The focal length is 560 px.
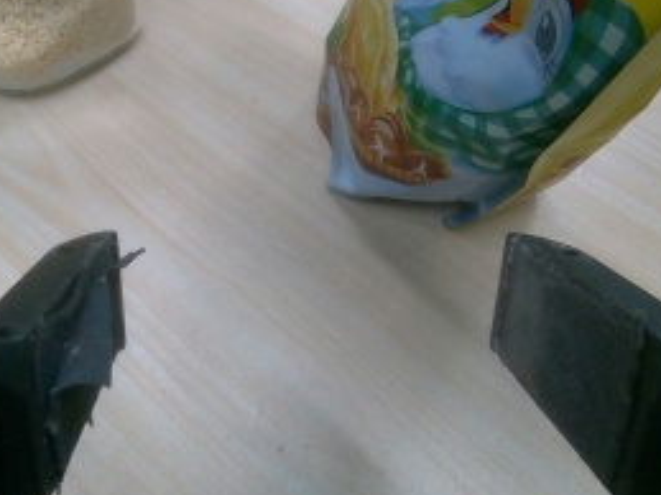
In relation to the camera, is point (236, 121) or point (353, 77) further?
point (236, 121)

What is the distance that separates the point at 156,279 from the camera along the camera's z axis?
0.503 ft

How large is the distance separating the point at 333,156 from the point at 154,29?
10.0 centimetres

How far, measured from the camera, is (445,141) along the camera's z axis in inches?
5.67

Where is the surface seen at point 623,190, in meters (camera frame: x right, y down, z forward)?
(0.103, -0.021, 0.212)

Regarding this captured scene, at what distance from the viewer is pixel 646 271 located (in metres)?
0.190

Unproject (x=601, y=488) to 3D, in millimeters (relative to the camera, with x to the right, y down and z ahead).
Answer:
(64, 58, 145)

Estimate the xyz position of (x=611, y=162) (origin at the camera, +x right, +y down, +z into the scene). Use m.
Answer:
(0.103, -0.032, 0.219)

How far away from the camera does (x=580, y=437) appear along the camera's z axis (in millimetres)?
83

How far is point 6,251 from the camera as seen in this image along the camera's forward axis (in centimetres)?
14.9

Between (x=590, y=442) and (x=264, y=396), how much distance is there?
0.263 feet

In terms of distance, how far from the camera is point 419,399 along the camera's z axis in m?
0.149

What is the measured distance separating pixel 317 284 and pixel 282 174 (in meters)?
0.043

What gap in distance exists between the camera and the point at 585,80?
0.380ft

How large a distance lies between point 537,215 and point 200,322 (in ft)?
0.387

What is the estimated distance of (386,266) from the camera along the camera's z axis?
0.171 metres

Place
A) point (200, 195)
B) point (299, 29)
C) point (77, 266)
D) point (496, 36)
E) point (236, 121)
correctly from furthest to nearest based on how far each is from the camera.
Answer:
point (299, 29) > point (236, 121) > point (200, 195) > point (496, 36) > point (77, 266)

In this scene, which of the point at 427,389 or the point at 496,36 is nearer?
the point at 496,36

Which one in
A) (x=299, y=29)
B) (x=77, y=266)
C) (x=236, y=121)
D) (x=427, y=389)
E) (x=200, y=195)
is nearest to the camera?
(x=77, y=266)

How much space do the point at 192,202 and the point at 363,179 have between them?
0.054m

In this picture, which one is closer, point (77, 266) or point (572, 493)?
point (77, 266)

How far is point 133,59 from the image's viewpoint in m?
0.205
